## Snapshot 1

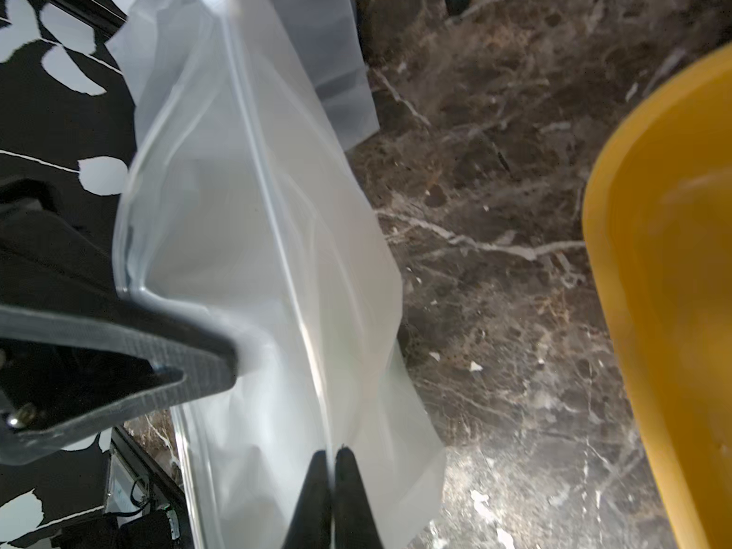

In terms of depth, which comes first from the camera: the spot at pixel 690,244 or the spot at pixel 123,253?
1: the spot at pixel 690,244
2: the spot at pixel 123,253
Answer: 2
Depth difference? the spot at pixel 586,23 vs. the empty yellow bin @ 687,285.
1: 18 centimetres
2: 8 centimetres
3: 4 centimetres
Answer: 3
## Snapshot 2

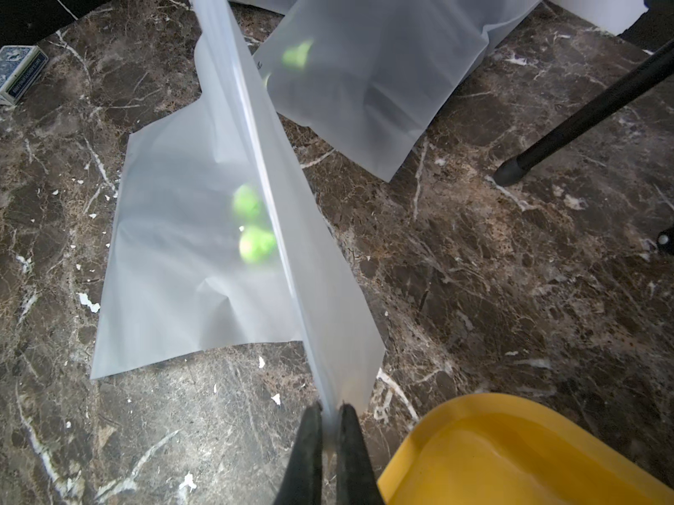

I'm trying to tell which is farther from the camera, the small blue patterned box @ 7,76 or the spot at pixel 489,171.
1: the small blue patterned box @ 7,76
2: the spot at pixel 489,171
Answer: 1
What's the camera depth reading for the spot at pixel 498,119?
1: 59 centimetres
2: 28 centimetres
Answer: 2
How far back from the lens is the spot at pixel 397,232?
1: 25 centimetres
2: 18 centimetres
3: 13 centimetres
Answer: 1
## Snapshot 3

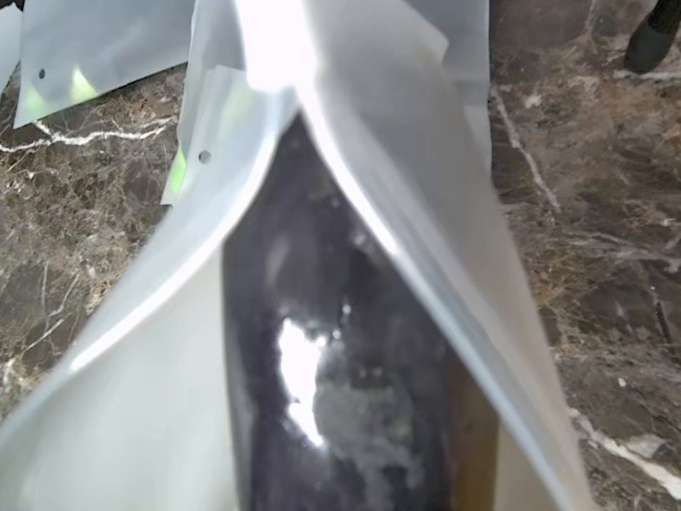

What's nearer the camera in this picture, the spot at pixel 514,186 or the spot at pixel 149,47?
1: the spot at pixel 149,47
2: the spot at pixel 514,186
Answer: 2
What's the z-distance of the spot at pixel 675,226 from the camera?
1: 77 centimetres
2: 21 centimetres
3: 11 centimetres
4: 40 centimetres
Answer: 2
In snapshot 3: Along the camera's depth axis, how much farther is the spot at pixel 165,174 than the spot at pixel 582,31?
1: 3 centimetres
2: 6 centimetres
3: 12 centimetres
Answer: 3
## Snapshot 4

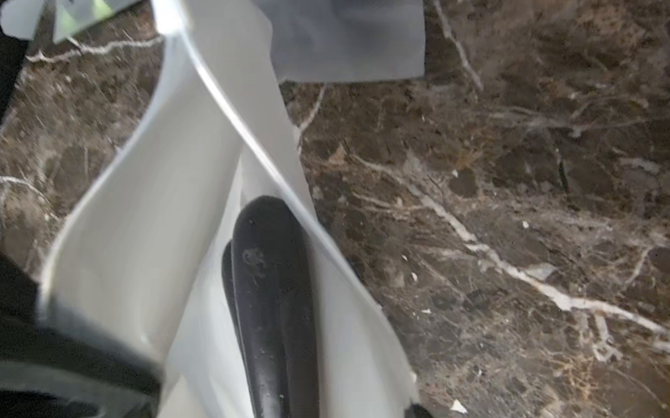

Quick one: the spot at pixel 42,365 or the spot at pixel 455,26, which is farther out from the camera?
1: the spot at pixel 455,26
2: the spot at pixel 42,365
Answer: 1
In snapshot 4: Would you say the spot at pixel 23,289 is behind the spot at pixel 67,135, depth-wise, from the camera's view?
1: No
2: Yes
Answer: 1
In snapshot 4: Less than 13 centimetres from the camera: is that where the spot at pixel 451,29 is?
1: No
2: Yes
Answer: 1
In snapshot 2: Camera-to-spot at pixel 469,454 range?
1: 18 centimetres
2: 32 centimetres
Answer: 1
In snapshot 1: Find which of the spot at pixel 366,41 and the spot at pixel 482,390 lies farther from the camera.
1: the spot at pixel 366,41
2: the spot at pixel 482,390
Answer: 1
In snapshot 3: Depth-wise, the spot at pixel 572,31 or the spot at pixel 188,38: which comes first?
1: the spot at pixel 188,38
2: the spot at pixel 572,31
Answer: 2
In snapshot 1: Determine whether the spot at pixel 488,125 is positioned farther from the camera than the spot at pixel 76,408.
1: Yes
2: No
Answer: 1
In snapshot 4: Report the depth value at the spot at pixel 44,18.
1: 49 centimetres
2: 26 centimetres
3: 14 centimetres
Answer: 1
